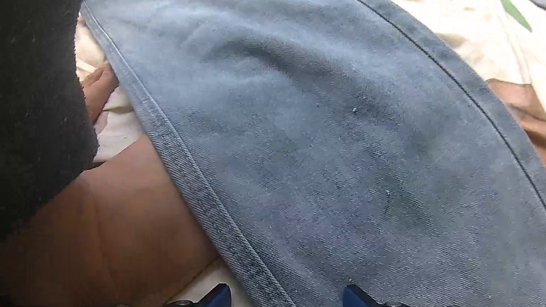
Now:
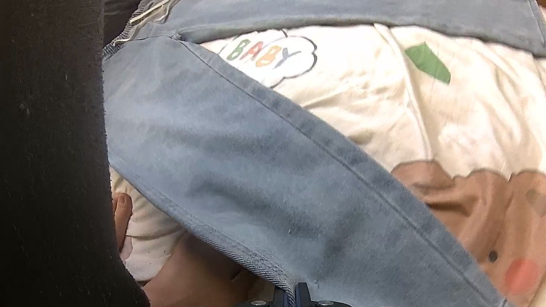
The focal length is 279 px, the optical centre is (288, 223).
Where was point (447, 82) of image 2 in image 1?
[530, 31]
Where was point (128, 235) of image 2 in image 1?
[105, 109]
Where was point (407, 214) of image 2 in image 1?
[504, 133]
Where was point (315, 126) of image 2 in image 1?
[396, 11]
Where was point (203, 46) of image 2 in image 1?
out of view
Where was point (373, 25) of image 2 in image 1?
out of view
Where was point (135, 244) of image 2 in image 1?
[112, 118]
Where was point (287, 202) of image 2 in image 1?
[354, 75]
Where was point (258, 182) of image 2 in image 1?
[314, 47]
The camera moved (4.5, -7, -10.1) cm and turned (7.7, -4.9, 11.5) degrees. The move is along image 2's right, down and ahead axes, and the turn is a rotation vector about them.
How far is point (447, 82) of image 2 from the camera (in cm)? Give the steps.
In image 1: (530, 31)
Lens distortion: too large to triangulate
Depth by eye ≈ 26.8 cm
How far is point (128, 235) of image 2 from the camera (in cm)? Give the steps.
In image 1: (105, 109)
Lens distortion: too large to triangulate
Depth by eye ≈ 37.5 cm
